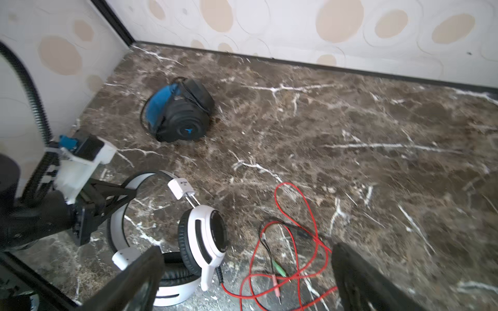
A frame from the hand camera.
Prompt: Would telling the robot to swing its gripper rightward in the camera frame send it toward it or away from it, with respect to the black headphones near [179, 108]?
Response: away from it

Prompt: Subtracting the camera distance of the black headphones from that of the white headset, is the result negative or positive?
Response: negative

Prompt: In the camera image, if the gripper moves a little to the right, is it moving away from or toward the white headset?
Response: away from

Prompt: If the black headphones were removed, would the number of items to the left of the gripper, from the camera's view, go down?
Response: yes

